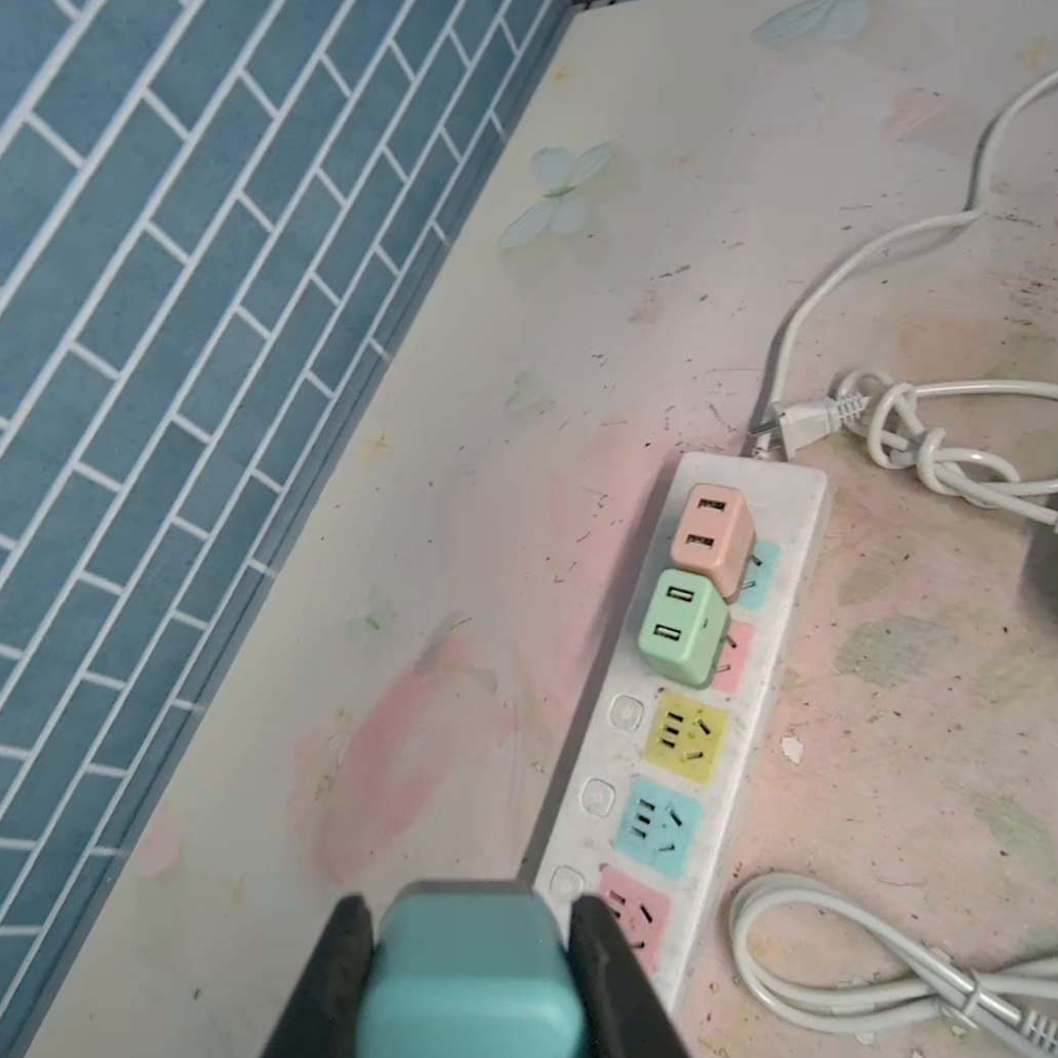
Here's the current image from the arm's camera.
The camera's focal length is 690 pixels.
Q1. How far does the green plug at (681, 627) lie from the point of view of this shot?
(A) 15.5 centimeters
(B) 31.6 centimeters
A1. (B) 31.6 centimeters

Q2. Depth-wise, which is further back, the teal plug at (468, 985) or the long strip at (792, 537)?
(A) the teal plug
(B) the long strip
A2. (B) the long strip

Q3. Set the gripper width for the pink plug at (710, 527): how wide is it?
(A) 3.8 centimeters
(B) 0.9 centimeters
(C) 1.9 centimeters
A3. (A) 3.8 centimeters

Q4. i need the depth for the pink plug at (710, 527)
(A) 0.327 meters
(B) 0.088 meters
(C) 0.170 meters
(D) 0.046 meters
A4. (A) 0.327 meters

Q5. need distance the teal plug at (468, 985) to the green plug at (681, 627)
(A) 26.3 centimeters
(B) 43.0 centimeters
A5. (A) 26.3 centimeters

